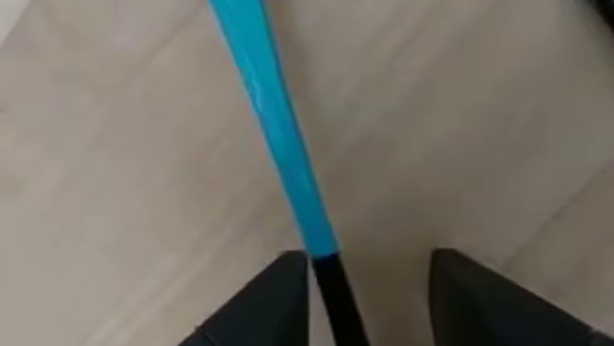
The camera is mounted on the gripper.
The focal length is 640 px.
When pixel 8,327 and the blue-handled spoon at 243,32 are compared by camera distance, the farther is pixel 8,327.
The vector from pixel 607,284 to the blue-handled spoon at 243,32 has a length of 7 centimetres.
The camera depth at pixel 317,235 is 10 centimetres.
Seen from the camera, pixel 548,104 lies at a depth of 10 centimetres.
Pixel 178,0 appears at a camera distance of 11 centimetres.
